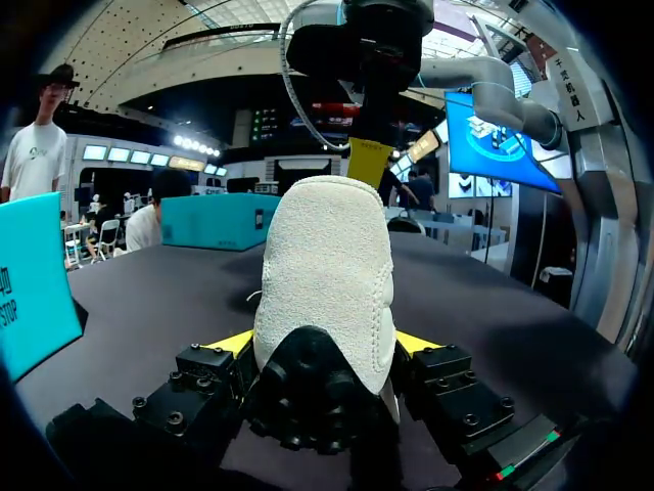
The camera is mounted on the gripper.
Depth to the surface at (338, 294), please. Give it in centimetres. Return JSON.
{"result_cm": 7.5}
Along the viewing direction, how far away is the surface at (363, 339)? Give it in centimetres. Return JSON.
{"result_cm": 7.0}
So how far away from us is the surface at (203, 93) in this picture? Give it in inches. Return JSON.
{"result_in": 167.5}
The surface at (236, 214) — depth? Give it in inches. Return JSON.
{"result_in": 18.8}
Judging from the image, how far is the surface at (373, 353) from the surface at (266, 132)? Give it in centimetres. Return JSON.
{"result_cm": 633.0}
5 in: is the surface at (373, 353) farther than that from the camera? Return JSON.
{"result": false}
